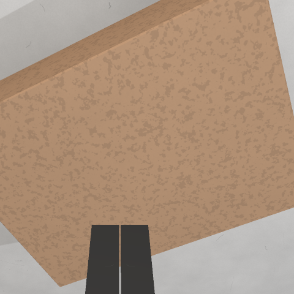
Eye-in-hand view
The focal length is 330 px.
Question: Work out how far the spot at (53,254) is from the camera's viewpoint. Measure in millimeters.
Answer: That's 229 millimeters.

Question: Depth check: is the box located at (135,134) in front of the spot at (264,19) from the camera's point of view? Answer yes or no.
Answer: no

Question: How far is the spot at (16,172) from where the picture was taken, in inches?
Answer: Estimated at 7.5 inches.

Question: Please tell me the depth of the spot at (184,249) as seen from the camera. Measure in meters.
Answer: Roughly 0.321 meters.

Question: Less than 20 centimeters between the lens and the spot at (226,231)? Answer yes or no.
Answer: no

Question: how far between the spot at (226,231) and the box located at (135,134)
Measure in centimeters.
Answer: It's about 17.2 centimeters.

